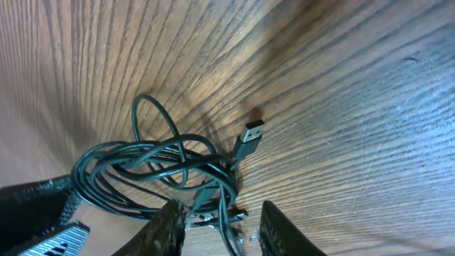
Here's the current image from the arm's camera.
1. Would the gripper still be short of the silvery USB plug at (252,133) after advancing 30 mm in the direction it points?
Yep.
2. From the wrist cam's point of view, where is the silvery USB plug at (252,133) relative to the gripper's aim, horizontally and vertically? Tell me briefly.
16 mm to the right and 10 mm up.
